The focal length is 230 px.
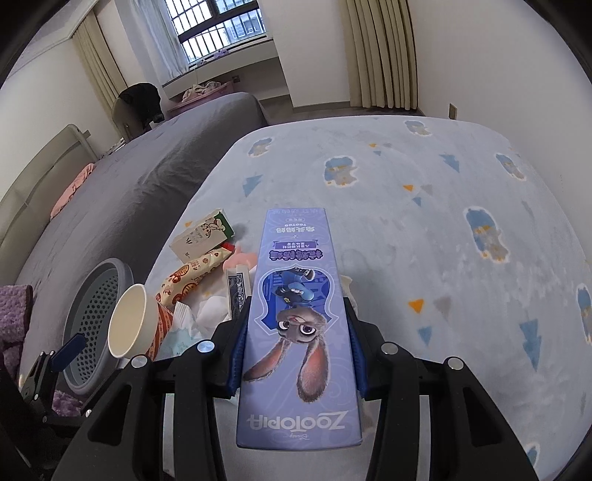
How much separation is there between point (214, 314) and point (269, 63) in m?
2.530

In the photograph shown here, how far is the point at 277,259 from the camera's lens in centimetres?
12.5

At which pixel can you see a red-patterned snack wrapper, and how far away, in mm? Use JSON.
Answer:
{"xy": [192, 276], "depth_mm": 244}

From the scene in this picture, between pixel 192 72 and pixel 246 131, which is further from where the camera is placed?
pixel 192 72

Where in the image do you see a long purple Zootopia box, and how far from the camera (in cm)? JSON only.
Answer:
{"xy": [300, 315], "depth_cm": 9.7}

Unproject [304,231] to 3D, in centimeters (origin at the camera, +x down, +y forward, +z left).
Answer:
(-1.4, 14.3, -0.4)

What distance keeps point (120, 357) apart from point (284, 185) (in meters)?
0.312

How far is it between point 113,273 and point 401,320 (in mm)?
490

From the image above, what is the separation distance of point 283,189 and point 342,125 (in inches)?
9.56

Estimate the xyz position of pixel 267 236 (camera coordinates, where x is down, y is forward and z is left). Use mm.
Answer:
(-10, 141, 19)

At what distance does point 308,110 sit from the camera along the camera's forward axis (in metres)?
1.725

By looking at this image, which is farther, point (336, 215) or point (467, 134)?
point (467, 134)

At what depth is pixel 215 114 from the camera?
75.7 centimetres

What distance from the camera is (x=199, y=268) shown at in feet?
0.808

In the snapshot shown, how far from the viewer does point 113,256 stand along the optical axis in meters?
0.419

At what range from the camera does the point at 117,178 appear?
64.4cm

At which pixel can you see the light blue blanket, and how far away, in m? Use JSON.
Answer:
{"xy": [444, 222], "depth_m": 0.233}

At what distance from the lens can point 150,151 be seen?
0.684 m

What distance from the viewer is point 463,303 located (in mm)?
173

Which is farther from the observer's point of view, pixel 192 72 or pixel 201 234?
pixel 192 72
